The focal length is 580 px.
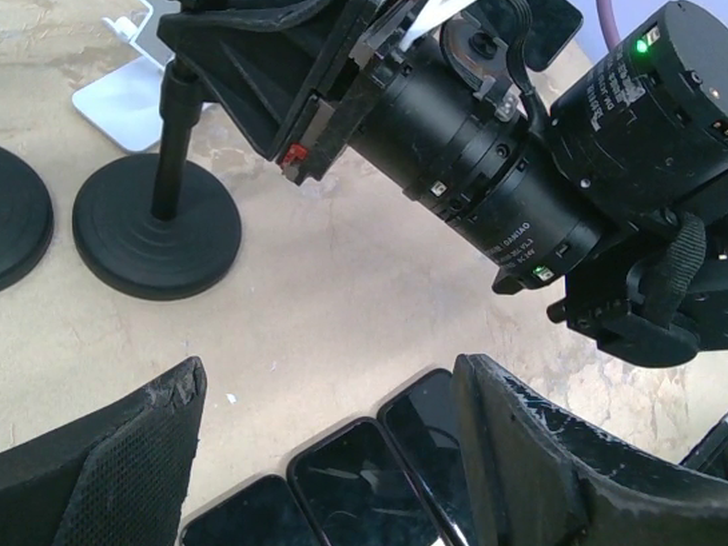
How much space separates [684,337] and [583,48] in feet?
2.154

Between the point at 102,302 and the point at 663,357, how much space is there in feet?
1.064

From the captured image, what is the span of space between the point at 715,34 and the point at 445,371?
0.994 ft

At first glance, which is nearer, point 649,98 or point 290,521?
point 649,98

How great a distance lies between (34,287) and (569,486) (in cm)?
36.8

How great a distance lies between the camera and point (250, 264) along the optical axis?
16.77 inches

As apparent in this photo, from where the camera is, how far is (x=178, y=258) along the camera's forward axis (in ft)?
1.270

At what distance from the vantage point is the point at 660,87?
0.564ft

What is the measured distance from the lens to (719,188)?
202 mm

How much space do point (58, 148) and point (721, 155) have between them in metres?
0.402

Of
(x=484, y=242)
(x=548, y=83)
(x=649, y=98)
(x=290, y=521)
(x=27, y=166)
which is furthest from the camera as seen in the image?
(x=548, y=83)

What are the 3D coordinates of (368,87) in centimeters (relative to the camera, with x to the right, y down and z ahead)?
(0.1, -6.5, 20.0)

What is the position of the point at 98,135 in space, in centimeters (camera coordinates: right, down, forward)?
(-19.5, -10.1, 42.0)

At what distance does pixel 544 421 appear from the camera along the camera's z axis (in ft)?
0.323

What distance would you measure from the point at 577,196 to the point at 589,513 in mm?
178

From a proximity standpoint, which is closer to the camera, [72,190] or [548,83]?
[72,190]

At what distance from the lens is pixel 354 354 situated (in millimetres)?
428

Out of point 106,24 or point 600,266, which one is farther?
point 106,24

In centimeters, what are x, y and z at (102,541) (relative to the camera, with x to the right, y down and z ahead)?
(-4.1, 4.2, 8.9)

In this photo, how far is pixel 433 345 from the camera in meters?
0.459

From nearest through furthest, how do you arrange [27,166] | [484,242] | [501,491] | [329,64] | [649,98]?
1. [501,491]
2. [649,98]
3. [329,64]
4. [484,242]
5. [27,166]

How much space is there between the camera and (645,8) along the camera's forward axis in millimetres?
730

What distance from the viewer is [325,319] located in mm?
430
